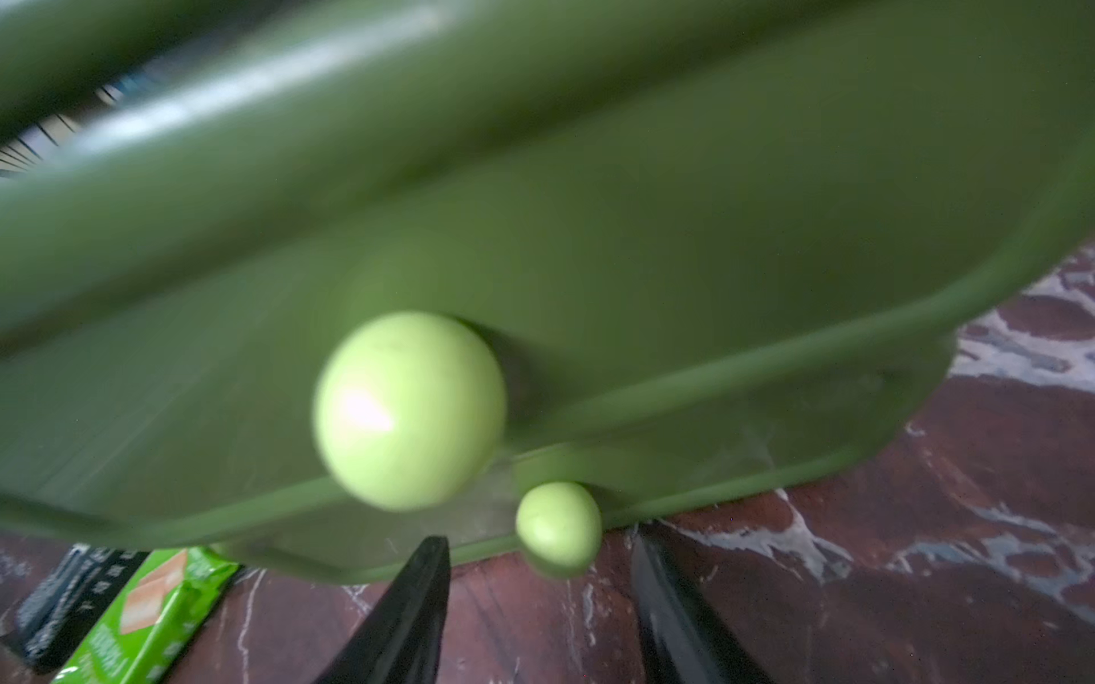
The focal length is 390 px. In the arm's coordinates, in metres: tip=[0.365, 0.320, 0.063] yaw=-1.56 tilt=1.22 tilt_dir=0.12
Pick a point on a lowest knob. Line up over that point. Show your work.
Lowest knob: pixel (559, 520)
Spot straight below the gripper: (540, 556)
Error right in the image ≈ 0.007 m
Error up in the image ≈ 0.005 m
Image right, in the arm's axes = (cos(yaw), sin(yaw)) = (cos(-1.56), sin(-1.56)) = (0.011, -1.000)
Image up, in the arm's axes = (-sin(yaw), cos(yaw)) = (1.000, 0.011)
Move = error right · image right + error up · image up = 0.007 · (0.011, -1.000) + 0.005 · (1.000, 0.011) = (0.005, -0.007) m
Target = tip + move = (0.365, 0.320) + (0.005, -0.007) = (0.370, 0.313) m
Distance to move = √(0.005² + (-0.007)²) = 0.009 m
Already lined up (within 0.02 m)? 0.009 < 0.02, so yes
